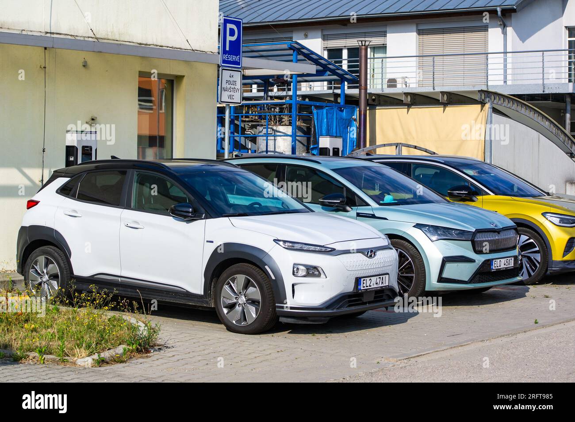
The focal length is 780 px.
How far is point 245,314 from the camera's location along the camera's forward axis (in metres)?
7.58

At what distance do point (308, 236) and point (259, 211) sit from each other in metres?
0.90

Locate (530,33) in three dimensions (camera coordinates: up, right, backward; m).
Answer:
(6.92, 9.52, -30.36)

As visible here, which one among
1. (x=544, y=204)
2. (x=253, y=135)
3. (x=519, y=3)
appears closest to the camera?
(x=544, y=204)

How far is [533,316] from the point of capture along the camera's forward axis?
8977mm

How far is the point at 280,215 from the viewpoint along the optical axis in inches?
316

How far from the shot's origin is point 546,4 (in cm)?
3061

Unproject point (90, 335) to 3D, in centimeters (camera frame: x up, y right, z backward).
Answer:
(-108, -173, -679)

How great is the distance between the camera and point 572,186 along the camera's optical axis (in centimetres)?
2520

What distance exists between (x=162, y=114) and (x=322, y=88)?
2006 centimetres

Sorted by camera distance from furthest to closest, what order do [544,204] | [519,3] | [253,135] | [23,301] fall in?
[519,3] → [253,135] → [544,204] → [23,301]

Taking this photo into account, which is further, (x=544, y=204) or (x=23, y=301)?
(x=544, y=204)

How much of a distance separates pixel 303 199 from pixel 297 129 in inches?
616

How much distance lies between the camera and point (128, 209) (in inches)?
327

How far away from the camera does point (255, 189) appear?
339 inches

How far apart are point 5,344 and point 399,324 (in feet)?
13.3

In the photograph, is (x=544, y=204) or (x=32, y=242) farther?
(x=544, y=204)

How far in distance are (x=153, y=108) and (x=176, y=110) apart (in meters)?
0.43

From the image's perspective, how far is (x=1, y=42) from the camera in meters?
10.3

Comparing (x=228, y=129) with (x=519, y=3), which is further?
(x=519, y=3)

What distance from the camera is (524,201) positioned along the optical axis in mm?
11289

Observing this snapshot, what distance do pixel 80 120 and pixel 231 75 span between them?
2566 millimetres

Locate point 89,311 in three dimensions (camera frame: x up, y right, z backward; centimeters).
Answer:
(-96, -188, -739)
